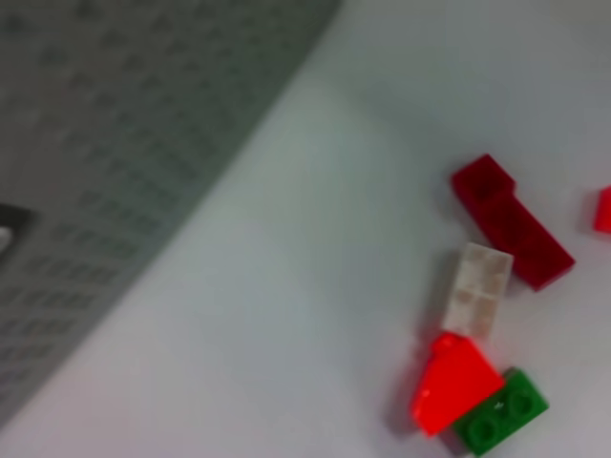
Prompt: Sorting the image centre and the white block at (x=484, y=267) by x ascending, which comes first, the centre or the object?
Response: the centre

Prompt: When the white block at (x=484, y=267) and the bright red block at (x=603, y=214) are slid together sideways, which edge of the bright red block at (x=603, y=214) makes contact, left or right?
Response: left

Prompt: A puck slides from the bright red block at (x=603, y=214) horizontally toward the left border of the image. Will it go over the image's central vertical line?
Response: yes

